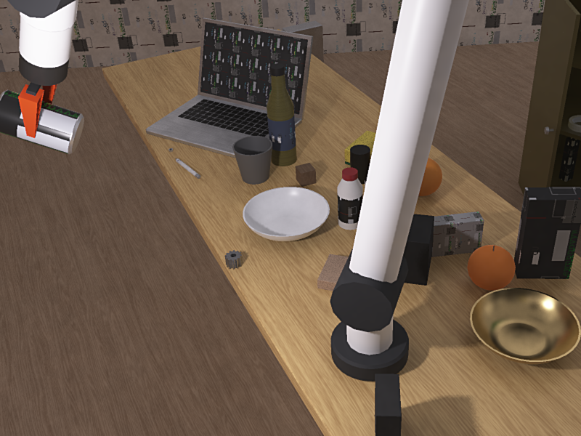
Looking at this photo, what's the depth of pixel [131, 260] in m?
2.78 m
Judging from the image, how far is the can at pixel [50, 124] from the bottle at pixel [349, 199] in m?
0.57 m
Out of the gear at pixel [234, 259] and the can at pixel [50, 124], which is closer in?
The can
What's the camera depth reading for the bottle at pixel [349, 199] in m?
1.38 m
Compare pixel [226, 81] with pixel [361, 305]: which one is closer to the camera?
Pixel [361, 305]
